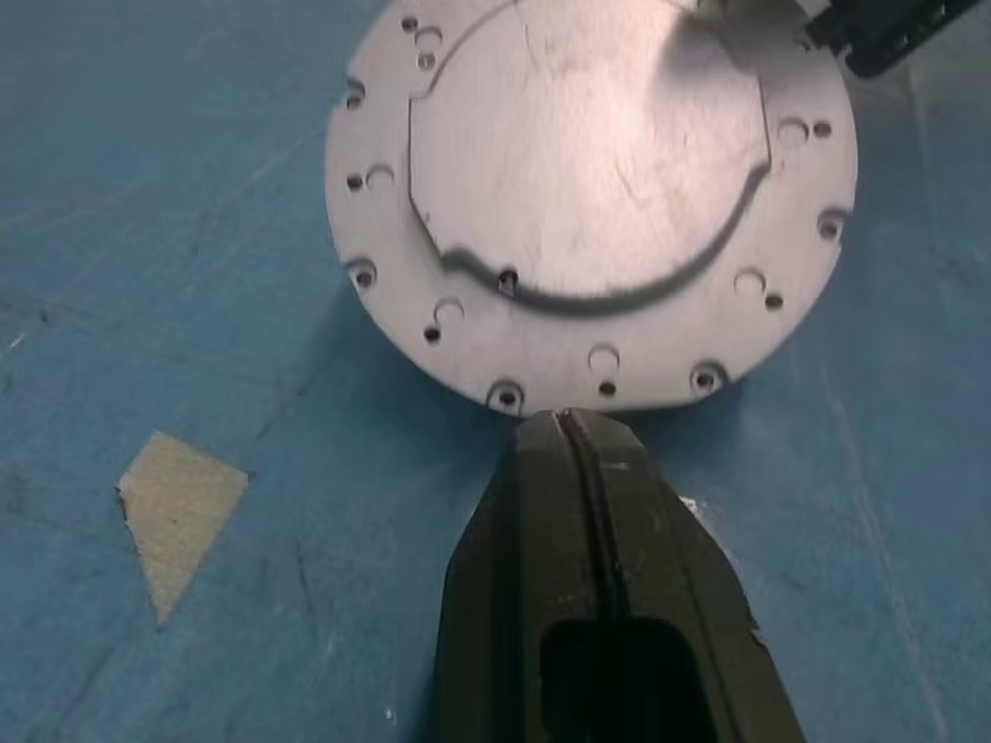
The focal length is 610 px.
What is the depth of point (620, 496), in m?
0.07
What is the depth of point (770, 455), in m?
0.12
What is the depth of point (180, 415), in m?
0.13
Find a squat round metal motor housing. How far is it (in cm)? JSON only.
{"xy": [590, 197], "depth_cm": 10.8}
